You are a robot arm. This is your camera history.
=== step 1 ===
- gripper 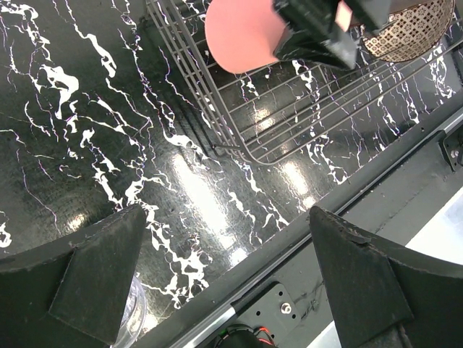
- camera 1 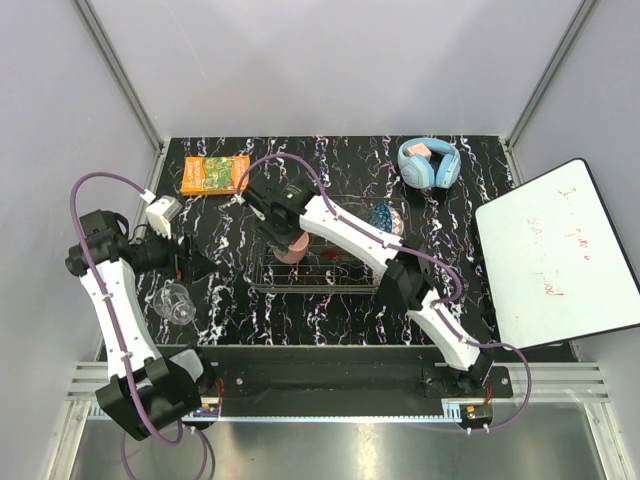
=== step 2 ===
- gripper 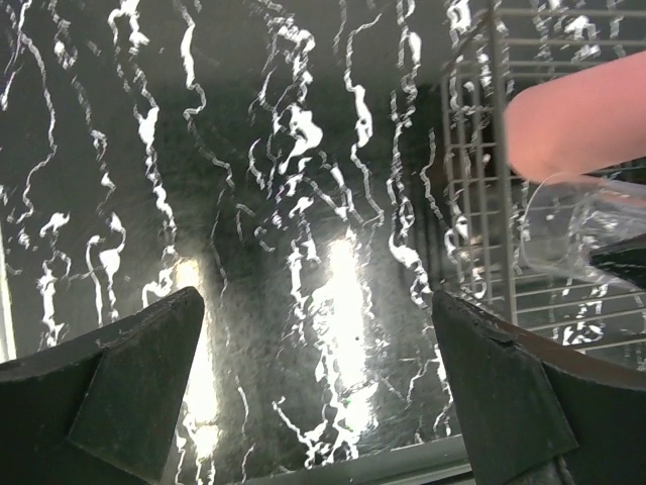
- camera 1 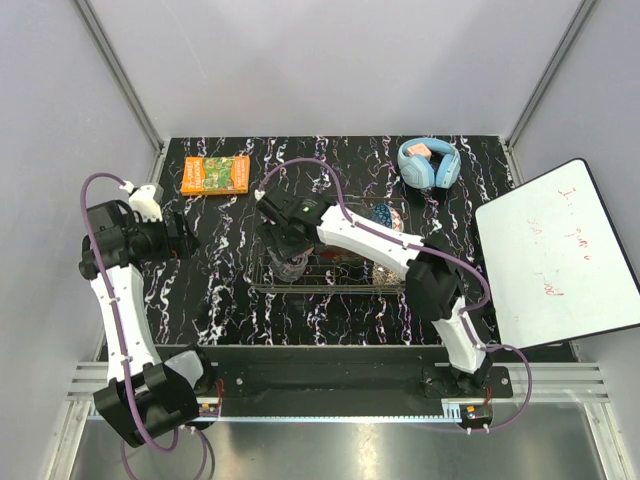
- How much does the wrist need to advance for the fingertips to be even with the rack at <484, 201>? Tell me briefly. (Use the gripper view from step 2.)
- Roughly 19.2 centimeters.
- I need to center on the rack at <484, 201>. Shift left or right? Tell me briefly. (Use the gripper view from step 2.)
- The rack at <484, 201>? right.
